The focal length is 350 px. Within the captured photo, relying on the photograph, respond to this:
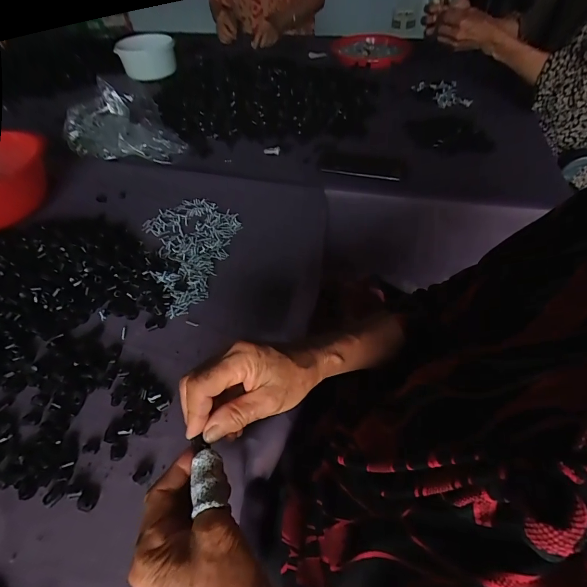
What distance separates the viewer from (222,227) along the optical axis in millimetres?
563

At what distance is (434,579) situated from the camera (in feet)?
0.567

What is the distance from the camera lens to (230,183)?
65.0cm

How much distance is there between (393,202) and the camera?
64.3 cm

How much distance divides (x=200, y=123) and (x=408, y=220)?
52.9 centimetres

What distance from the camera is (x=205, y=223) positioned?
1.870 ft

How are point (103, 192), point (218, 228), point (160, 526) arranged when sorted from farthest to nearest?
point (103, 192) > point (218, 228) > point (160, 526)

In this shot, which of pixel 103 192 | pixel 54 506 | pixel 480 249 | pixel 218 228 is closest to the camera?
pixel 54 506

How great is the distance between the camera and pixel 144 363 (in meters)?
0.408

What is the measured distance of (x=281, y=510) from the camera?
0.334 metres

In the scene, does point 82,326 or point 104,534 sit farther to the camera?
point 82,326

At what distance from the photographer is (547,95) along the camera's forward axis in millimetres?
709

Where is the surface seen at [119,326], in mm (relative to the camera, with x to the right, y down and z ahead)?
(-217, 42, 439)

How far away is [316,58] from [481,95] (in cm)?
47.7

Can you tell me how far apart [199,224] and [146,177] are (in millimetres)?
183

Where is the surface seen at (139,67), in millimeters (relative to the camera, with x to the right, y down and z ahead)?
(-427, -627, 976)

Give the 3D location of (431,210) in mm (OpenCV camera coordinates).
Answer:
(241, -144, 616)

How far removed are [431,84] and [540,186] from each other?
1.202 feet

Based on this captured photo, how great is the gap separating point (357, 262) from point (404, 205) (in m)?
0.222

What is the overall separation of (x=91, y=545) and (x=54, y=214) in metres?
0.480

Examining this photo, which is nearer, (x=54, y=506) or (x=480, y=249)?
(x=54, y=506)

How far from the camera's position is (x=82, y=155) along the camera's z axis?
73.0 centimetres

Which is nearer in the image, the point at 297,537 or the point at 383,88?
the point at 297,537
